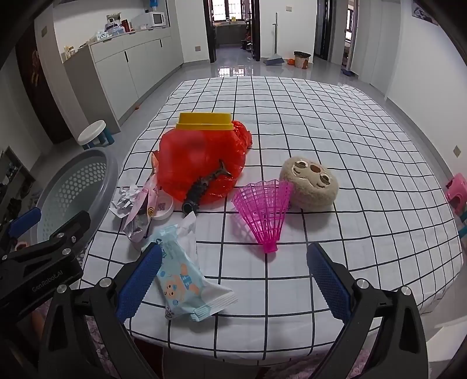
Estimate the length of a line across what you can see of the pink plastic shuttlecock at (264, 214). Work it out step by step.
Real span ~ 5.4 cm
Edge pixels: (235, 207), (283, 219)
Span in the image = sqrt((283 - 235)**2 + (219 - 207)**2) = 49 px
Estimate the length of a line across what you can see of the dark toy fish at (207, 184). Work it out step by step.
Real span ~ 7.1 cm
Edge pixels: (182, 210), (225, 167)
Span in the image = sqrt((225 - 182)**2 + (210 - 167)**2) = 61 px
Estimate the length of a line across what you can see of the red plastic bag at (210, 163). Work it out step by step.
Real span ~ 10.5 cm
Edge pixels: (159, 169), (245, 159)
Span in the image = sqrt((245 - 159)**2 + (169 - 159)**2) = 87 px
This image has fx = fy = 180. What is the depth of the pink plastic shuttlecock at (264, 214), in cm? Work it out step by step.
Distance = focal length * real span / span in the image = 180 * 5.4 / 49 = 19.8 cm
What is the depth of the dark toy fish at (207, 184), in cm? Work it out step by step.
Distance = focal length * real span / span in the image = 180 * 7.1 / 61 = 21.0 cm
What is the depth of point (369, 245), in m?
0.172
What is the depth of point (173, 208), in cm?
21.6
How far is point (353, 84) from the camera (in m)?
1.896
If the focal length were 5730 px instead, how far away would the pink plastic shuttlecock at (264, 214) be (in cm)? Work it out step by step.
Distance = focal length * real span / span in the image = 5730 * 5.4 / 49 = 631.5 cm
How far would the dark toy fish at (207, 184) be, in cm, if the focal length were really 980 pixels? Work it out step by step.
Distance = focal length * real span / span in the image = 980 * 7.1 / 61 = 114.1 cm
